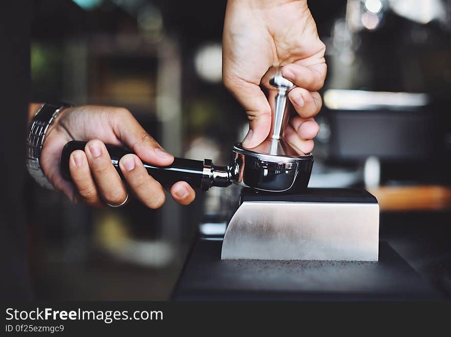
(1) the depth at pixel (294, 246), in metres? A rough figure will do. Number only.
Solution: 0.51
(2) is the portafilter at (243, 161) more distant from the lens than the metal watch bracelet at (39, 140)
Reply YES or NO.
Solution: NO
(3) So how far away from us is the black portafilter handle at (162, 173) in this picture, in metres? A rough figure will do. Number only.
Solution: 0.57
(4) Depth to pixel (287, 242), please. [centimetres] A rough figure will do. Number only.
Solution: 51
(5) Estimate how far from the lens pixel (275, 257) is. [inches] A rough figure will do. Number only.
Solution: 20
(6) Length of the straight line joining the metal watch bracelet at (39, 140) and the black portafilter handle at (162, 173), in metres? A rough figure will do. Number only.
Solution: 0.15
